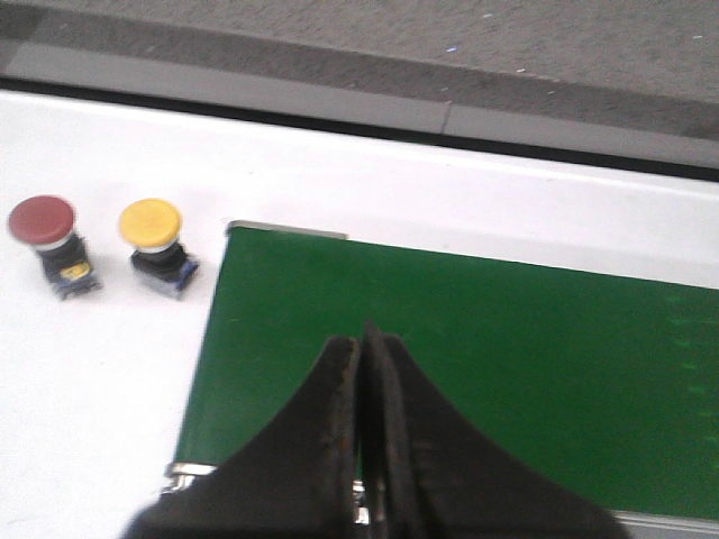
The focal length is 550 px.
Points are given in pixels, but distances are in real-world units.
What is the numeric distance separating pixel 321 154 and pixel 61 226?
0.228 metres

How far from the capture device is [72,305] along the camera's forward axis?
15.42 inches

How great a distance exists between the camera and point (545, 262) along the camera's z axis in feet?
1.500

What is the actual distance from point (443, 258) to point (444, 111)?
7.08 inches

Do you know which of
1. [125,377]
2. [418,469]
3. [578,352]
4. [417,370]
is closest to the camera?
[418,469]

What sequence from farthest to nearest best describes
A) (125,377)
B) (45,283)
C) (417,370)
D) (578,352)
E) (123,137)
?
(123,137) → (45,283) → (125,377) → (578,352) → (417,370)

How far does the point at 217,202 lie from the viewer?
1.492 ft

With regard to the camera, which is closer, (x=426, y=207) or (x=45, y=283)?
(x=45, y=283)

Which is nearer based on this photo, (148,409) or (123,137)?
(148,409)

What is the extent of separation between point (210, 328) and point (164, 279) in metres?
0.082

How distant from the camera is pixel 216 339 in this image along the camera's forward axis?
1.043ft

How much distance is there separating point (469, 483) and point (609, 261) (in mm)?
446

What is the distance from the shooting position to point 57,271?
36.6cm

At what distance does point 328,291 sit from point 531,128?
27.2 centimetres

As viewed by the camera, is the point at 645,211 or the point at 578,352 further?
the point at 645,211

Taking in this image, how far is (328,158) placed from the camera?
1.634 ft

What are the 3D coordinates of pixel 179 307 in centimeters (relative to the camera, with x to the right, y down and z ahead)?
(-13.1, 4.5, 40.1)

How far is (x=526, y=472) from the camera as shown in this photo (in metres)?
0.068

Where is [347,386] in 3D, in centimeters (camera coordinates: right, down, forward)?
(-0.2, 2.4, 9.5)

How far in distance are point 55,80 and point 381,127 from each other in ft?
0.975

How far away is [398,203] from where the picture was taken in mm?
476

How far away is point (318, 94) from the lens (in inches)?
19.15

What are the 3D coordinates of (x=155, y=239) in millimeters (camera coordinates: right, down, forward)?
(-128, -3, 346)
